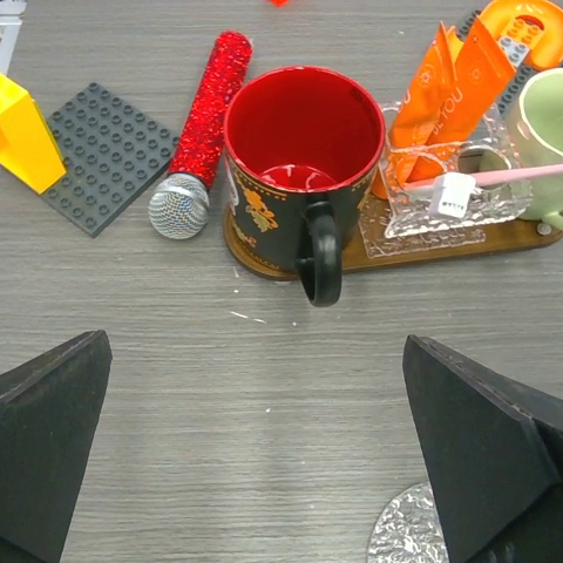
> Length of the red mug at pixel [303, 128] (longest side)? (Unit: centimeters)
14.3 cm
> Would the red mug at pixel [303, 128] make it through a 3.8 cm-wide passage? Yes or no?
no
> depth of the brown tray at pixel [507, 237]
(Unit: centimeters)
42.0 cm
